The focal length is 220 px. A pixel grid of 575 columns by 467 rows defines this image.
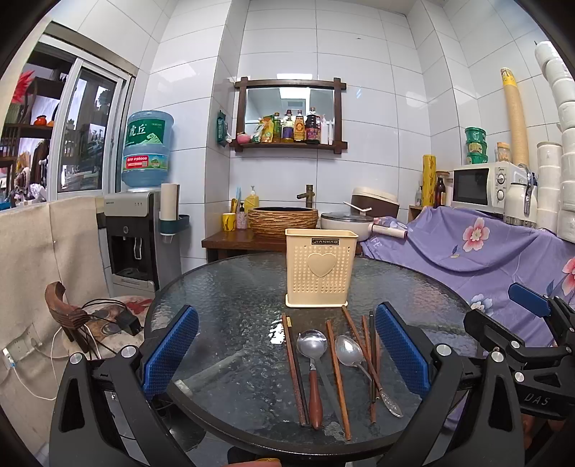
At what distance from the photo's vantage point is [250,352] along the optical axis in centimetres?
30.3

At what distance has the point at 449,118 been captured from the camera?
1.005 meters

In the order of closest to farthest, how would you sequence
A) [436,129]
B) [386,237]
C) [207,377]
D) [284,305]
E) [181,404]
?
[181,404] → [207,377] → [284,305] → [386,237] → [436,129]

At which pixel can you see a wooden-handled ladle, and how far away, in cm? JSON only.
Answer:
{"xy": [312, 345], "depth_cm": 30.0}

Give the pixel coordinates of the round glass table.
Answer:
(230, 287)

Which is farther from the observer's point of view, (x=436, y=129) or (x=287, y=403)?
(x=436, y=129)

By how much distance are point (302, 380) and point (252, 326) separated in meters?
0.156

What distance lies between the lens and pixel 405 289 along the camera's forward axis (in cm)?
53.0

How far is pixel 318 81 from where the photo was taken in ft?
3.997

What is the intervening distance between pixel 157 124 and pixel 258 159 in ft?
2.416

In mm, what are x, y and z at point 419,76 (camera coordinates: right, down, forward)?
(1077, -1350, 1169)

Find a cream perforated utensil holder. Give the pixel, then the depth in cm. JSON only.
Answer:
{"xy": [321, 273], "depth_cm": 43.1}

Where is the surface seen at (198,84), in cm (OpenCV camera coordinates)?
(-49.9, -88.6, 93.3)

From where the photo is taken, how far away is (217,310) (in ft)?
1.369

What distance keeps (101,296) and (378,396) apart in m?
1.221

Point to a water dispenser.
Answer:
[138, 234]

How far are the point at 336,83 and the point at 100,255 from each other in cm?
178.2

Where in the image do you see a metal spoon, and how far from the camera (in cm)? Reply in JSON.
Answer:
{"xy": [350, 352], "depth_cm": 27.7}

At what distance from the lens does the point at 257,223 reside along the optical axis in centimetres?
109.9

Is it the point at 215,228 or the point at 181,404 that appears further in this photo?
the point at 215,228

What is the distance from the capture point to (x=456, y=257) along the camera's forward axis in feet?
2.481

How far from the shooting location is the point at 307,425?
175 millimetres
